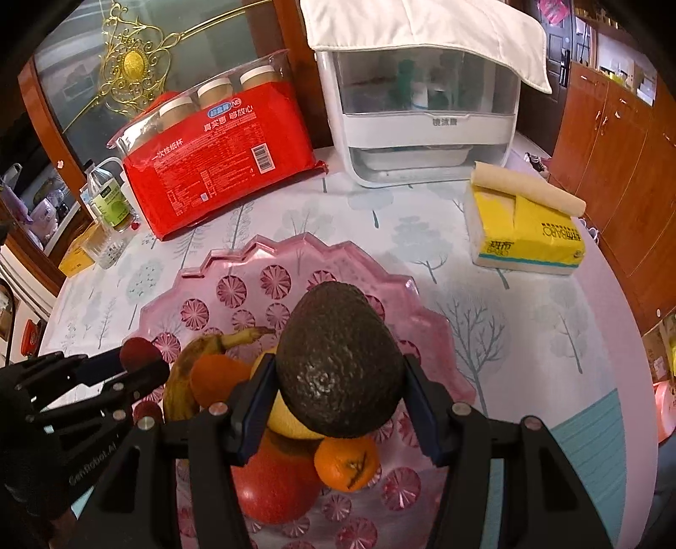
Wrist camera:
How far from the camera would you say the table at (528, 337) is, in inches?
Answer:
7.5
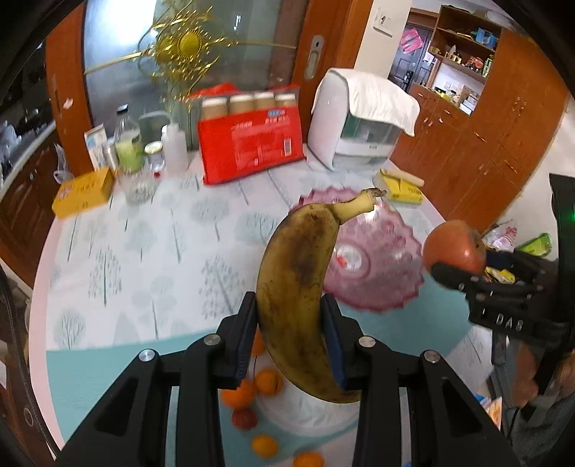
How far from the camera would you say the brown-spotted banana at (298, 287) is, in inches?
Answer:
4.1
